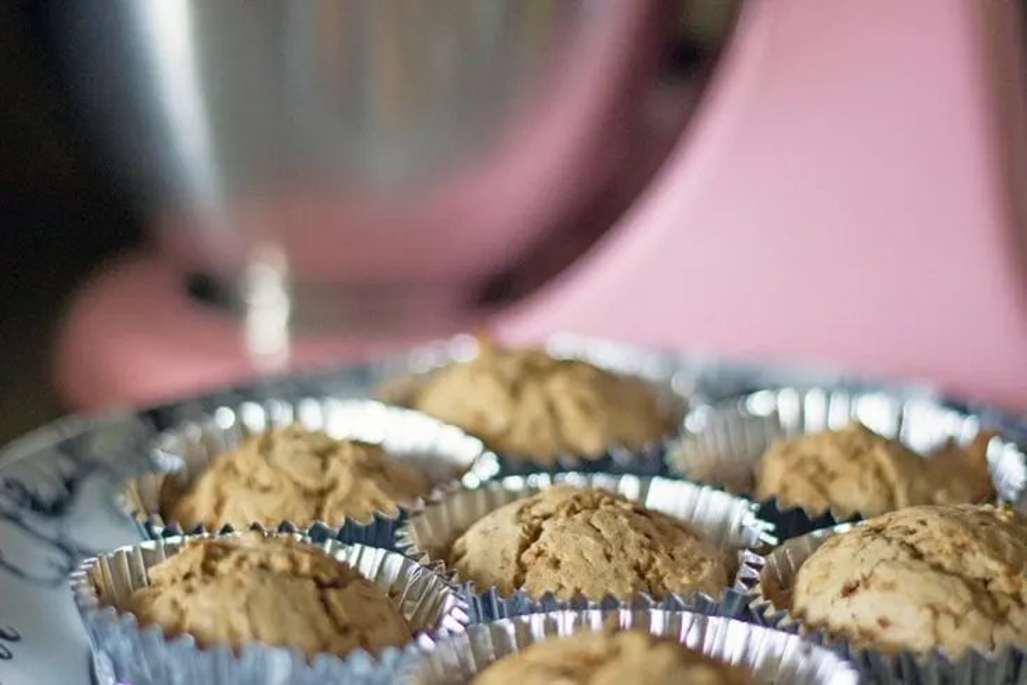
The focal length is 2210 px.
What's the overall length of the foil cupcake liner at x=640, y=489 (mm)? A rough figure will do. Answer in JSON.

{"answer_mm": 70}

